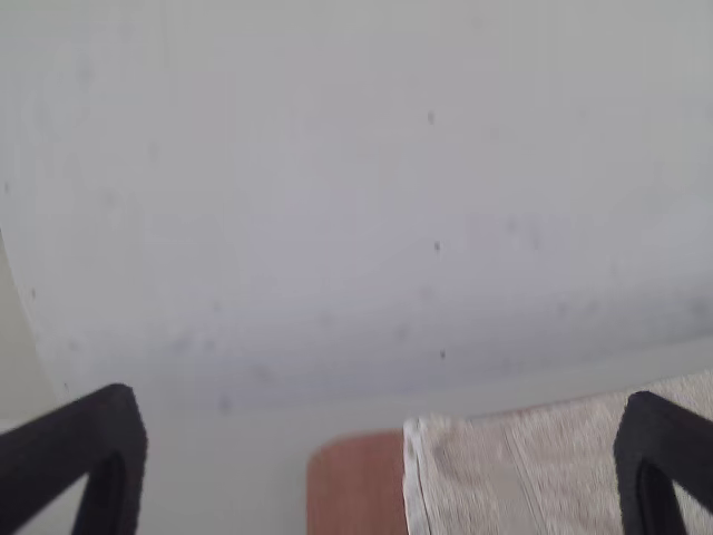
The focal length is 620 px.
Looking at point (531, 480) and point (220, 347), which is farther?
point (220, 347)

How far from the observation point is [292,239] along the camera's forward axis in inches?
29.55

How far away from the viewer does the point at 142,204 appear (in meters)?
0.708

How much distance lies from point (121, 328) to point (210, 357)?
5.29 inches

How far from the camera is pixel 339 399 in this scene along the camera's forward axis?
0.863 metres

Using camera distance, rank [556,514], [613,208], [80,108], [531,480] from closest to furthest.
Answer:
1. [556,514]
2. [531,480]
3. [80,108]
4. [613,208]

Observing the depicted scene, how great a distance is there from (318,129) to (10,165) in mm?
424

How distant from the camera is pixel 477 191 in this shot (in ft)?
2.451

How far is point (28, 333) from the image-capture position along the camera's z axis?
780mm

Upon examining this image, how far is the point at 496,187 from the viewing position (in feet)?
2.453

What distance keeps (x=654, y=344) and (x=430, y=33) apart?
23.00 inches

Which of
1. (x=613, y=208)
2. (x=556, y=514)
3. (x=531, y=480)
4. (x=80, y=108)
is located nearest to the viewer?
(x=556, y=514)

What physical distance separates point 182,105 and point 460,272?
0.410 m

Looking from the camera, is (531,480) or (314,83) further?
(314,83)

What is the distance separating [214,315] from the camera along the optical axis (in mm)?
787

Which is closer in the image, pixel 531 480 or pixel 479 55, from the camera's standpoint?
pixel 531 480

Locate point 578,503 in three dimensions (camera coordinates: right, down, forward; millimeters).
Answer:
(127, 146, 358)

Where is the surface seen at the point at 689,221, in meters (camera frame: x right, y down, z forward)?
(0.445, -0.083, 0.793)

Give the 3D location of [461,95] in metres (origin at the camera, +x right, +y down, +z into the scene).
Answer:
(0.091, -0.214, 0.688)

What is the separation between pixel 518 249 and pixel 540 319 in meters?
0.117

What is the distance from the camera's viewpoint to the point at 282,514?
38.1 centimetres

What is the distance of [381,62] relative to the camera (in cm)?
66.1

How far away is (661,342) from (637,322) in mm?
69
